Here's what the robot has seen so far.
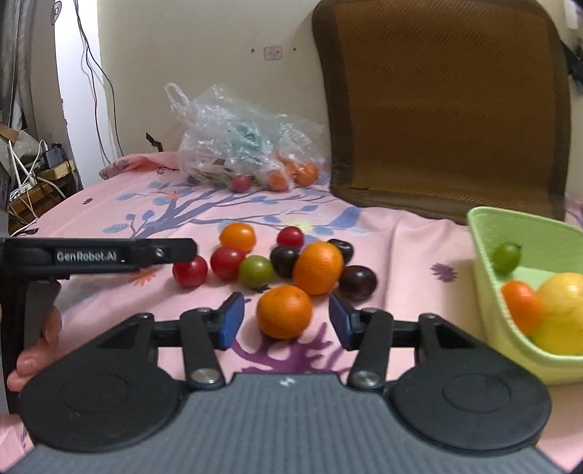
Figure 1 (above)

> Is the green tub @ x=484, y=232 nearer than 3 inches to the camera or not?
no
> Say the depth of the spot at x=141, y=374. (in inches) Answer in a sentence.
Seen from the camera, the spot at x=141, y=374 lies at a depth of 2.0 inches.
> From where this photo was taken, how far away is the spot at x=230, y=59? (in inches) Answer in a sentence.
From the lens, the spot at x=230, y=59 is about 16.1 inches away.
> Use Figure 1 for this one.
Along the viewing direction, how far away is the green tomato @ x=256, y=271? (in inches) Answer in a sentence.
The camera is separated from the green tomato @ x=256, y=271 by 8.0 inches.
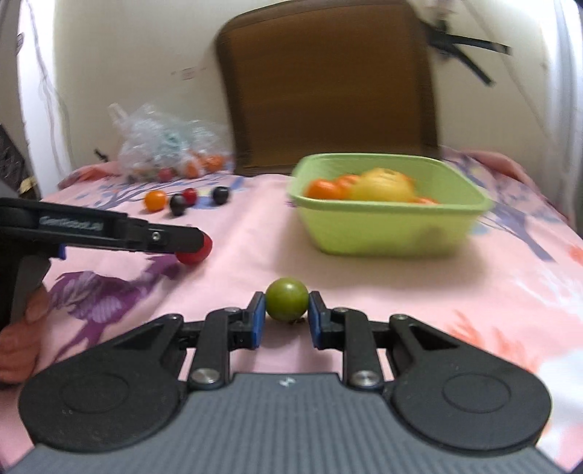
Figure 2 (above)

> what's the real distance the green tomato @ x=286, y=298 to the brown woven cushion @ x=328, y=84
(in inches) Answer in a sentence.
A string stretched from the green tomato @ x=286, y=298 to the brown woven cushion @ x=328, y=84 would measure 16.0 inches.
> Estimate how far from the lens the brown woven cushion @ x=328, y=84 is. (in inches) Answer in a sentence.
From where the picture was taken, the brown woven cushion @ x=328, y=84 is about 16.1 inches away.
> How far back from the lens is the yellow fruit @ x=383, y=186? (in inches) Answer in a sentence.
The image puts the yellow fruit @ x=383, y=186 at a depth of 8.1 inches.
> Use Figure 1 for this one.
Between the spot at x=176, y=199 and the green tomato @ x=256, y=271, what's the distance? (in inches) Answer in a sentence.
The estimated distance from the green tomato @ x=256, y=271 to the spot at x=176, y=199 is 10.1 inches.
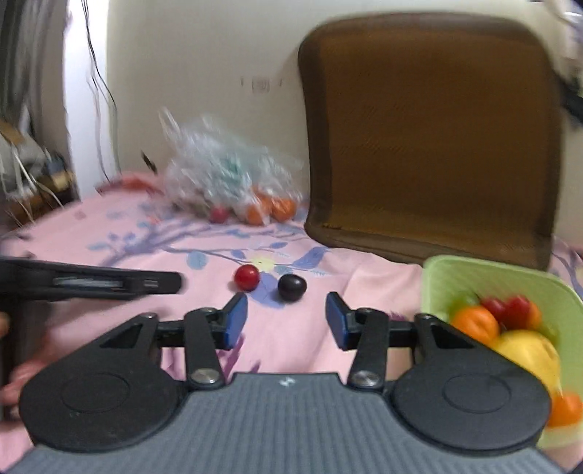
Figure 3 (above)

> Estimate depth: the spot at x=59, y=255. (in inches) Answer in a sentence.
The spot at x=59, y=255 lies at roughly 12.2 inches from the camera.
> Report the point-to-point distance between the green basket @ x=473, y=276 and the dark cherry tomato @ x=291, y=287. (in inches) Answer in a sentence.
A straight line from the green basket @ x=473, y=276 to the dark cherry tomato @ x=291, y=287 would be 6.6 inches long.
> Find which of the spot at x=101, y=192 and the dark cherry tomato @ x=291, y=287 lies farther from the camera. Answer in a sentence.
In terms of distance to the camera, between the spot at x=101, y=192 and the dark cherry tomato @ x=291, y=287 the larger belongs to the spot at x=101, y=192.
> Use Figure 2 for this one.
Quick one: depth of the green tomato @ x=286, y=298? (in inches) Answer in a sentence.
As far as I can tell, the green tomato @ x=286, y=298 is 5.0 inches from the camera.
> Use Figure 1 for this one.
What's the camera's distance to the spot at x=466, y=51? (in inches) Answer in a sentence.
The estimated depth of the spot at x=466, y=51 from the camera is 9.1 inches.
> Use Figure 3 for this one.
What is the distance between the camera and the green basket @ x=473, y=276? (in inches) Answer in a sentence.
The camera sees the green basket @ x=473, y=276 at a depth of 7.8 inches.
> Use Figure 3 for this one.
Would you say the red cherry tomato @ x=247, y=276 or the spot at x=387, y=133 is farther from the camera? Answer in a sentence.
Of the two, the red cherry tomato @ x=247, y=276 and the spot at x=387, y=133, the farther is the spot at x=387, y=133.
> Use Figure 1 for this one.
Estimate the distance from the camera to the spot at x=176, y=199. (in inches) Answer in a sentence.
The depth of the spot at x=176, y=199 is 15.6 inches.
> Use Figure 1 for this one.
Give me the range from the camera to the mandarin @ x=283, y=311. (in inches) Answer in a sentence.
The distance from the camera to the mandarin @ x=283, y=311 is 6.2 inches.
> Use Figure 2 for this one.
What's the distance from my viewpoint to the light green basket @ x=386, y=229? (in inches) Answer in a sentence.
The light green basket @ x=386, y=229 appears at a camera distance of 7.4 inches.
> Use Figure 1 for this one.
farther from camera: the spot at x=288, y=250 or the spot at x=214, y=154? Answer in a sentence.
Ranking the spot at x=288, y=250 and the spot at x=214, y=154 by depth, the farther comes out as the spot at x=214, y=154.
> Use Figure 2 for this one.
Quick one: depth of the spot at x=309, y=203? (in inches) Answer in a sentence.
The spot at x=309, y=203 lies at roughly 7.5 inches from the camera.
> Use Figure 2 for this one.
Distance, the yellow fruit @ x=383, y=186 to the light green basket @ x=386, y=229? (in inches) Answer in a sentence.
In the real scene, the yellow fruit @ x=383, y=186 and the light green basket @ x=386, y=229 are separated by 1.6 inches, point to point.
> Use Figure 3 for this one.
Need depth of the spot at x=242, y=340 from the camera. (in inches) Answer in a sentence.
The range from the camera to the spot at x=242, y=340 is 7.9 inches.
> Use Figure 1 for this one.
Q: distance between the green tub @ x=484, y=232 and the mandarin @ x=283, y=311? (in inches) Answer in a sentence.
Measured in 3D, the distance from the green tub @ x=484, y=232 to the mandarin @ x=283, y=311 is 7.7 inches.
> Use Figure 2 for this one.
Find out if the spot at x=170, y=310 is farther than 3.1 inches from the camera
yes
